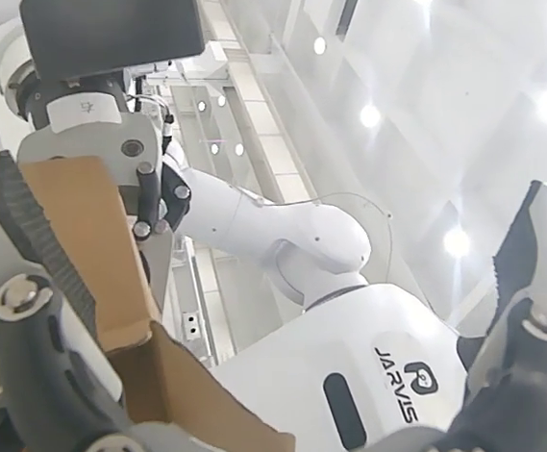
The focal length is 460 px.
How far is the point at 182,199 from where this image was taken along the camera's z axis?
254 millimetres

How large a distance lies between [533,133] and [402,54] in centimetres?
181.3

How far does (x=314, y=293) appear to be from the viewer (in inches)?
24.62

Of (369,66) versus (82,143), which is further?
(369,66)

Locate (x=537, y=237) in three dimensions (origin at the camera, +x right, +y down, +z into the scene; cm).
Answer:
(5.6, 0.3, 9.5)

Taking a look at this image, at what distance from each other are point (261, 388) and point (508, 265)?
412 millimetres

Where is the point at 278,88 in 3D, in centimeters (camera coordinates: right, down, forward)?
(7.1, -212.2, 698.0)

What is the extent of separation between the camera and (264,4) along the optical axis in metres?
7.100

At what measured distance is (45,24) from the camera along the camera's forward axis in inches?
6.27

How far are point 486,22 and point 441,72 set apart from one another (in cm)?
69.3

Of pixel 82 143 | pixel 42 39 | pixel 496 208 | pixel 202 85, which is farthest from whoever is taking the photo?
pixel 202 85

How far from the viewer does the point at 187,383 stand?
17.3cm

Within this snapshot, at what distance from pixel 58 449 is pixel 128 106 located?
24.1 cm

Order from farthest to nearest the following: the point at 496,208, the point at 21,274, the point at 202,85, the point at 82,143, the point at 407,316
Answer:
the point at 202,85, the point at 496,208, the point at 407,316, the point at 82,143, the point at 21,274

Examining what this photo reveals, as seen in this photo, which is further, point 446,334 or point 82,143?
point 446,334

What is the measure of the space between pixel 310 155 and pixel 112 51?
6.426 metres

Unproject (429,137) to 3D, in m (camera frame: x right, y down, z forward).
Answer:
(1.775, -1.003, 5.098)

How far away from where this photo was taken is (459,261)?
502.3cm

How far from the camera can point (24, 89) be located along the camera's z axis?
9.99 inches

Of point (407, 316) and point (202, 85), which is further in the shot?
point (202, 85)

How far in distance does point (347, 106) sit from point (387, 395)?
6047 millimetres

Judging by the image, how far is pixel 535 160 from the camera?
14.052 ft

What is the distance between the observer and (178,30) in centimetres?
18.0
